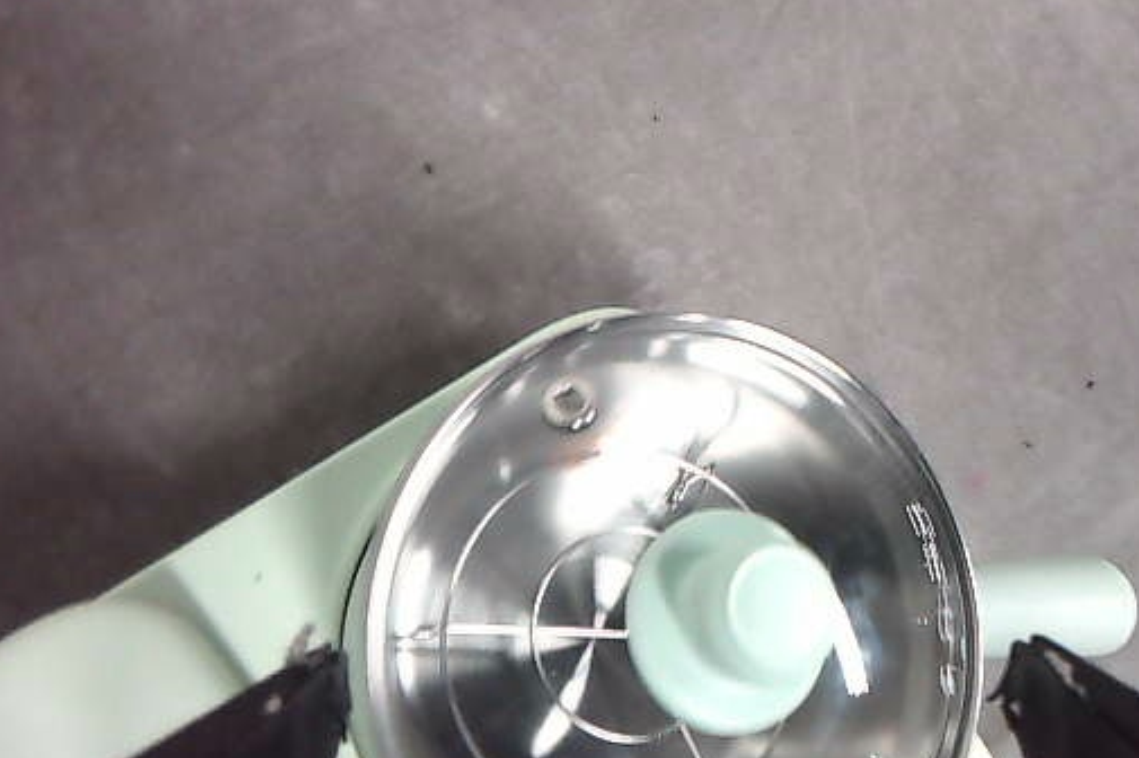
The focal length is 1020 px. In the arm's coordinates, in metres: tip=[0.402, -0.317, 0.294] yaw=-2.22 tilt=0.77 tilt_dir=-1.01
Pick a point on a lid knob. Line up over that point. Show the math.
Lid knob: pixel (734, 607)
Spot straight below the gripper: (503, 741)
Error right in the picture ~ 0.035 m
Error up in the picture ~ 0.023 m
Picture right, in the arm's axes = (cos(yaw), sin(yaw)) = (cos(-2.22), sin(-2.22)) = (-0.605, -0.797)
Picture up, in the arm's axes = (-sin(yaw), cos(yaw)) = (0.797, -0.605)
Move = error right * picture right + error up * picture up = 0.035 * (-0.605, -0.797) + 0.023 * (0.797, -0.605) = (-0.003, -0.042) m
New position = tip + move = (0.402, -0.317) + (-0.003, -0.042) = (0.399, -0.359) m
Distance to move = sqrt((-0.003)**2 + (-0.042)**2) = 0.042 m
Lined up before moving (within 0.02 m)? 0.042 >= 0.02, so no
